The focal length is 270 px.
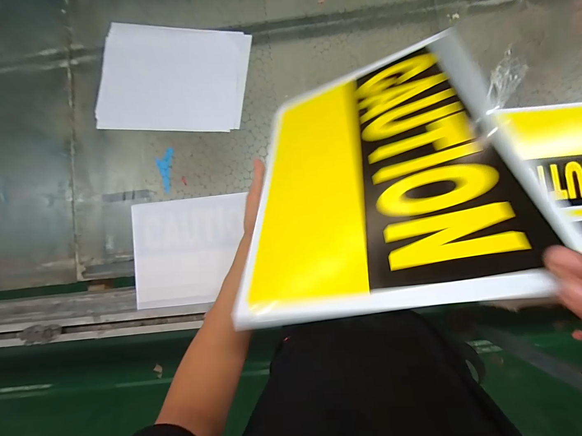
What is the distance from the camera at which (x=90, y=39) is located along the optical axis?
0.73 m

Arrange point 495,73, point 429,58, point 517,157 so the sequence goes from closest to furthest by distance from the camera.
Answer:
point 517,157
point 429,58
point 495,73

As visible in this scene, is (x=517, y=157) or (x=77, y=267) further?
(x=77, y=267)

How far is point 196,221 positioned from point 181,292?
0.18 meters

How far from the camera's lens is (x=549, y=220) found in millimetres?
172

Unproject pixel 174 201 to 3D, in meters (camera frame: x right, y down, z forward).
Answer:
(-0.292, -0.042, 0.682)

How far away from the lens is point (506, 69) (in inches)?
25.26

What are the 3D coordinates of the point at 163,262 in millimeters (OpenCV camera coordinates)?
(-318, 110, 677)

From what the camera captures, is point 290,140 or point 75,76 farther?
point 75,76

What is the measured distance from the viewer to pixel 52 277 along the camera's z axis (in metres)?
0.70

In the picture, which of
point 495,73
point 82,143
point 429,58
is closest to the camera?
point 429,58

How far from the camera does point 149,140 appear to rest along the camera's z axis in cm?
70.4

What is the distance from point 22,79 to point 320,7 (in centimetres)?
80.4

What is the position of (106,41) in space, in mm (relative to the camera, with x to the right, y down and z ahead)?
(-487, -466, 718)

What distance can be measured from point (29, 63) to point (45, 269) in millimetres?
549

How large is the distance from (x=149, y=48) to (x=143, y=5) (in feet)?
0.38

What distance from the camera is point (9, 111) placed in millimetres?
726

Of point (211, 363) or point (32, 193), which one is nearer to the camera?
point (211, 363)

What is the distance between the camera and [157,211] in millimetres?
680

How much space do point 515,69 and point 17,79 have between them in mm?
1250

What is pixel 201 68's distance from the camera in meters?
0.70

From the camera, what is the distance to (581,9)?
0.66 meters

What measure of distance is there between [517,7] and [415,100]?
0.67 m
